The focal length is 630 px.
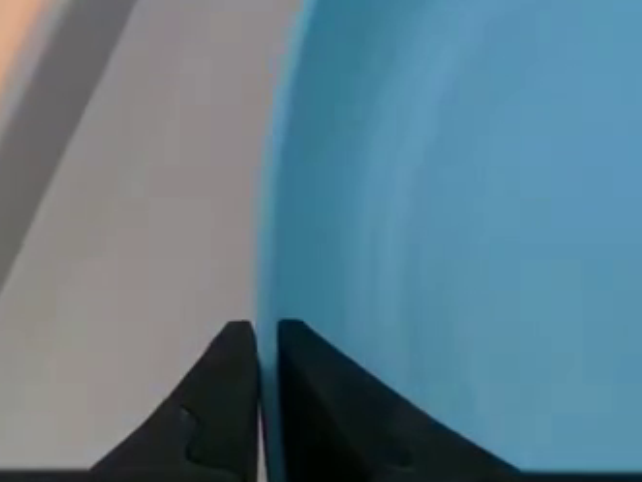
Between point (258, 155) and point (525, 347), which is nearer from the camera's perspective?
point (525, 347)

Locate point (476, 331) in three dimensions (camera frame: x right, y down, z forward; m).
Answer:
(0.032, 0.019, 0.138)

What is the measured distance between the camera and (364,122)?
134 mm

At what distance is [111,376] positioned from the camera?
0.189 meters

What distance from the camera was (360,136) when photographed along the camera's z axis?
5.25 inches

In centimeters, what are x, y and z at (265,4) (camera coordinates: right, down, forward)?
(-1.9, -8.0, 21.1)

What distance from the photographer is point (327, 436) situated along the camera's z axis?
73mm

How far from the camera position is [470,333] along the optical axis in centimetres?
13.8

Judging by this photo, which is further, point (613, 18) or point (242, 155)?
point (242, 155)

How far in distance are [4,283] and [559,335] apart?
0.164 metres

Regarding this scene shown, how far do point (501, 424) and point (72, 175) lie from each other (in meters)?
0.150

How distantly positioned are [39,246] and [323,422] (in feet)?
0.516

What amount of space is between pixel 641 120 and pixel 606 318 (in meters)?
0.044

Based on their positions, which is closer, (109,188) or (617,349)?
(617,349)

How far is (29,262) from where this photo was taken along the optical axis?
7.77 inches

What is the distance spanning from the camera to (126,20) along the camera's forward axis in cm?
21.3

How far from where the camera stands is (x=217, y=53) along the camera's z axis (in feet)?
0.684
